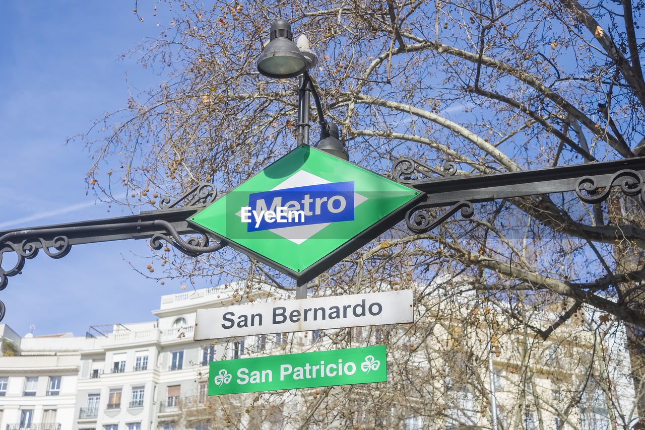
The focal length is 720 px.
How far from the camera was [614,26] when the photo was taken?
9.40m

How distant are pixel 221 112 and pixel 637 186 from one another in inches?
288

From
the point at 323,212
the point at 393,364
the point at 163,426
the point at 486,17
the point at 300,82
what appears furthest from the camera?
the point at 163,426

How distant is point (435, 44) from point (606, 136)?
113 inches

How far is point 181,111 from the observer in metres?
10.7

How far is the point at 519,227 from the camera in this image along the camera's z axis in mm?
13055

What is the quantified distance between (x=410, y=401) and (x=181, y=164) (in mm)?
6081

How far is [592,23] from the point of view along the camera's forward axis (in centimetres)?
1027

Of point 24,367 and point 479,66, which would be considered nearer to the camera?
point 479,66

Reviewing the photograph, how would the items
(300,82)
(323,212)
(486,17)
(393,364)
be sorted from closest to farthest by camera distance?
(323,212) < (300,82) < (486,17) < (393,364)

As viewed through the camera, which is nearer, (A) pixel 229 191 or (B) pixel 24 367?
(A) pixel 229 191

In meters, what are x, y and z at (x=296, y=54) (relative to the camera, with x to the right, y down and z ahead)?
(-0.18, -1.12, 5.03)

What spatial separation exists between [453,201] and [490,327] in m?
6.38

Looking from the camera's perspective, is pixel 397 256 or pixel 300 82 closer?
pixel 300 82

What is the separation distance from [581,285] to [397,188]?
7.30m

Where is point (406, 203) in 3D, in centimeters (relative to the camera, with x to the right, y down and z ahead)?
(49, -7, 420)

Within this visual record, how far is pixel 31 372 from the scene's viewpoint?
5684cm

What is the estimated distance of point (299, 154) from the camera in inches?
183

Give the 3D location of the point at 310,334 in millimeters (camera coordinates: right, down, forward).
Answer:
(-325, 3281, 19703)

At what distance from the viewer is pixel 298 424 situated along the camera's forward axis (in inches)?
1028

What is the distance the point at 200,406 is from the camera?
127 ft

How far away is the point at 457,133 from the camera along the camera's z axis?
11352 mm

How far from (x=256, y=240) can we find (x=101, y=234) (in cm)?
111
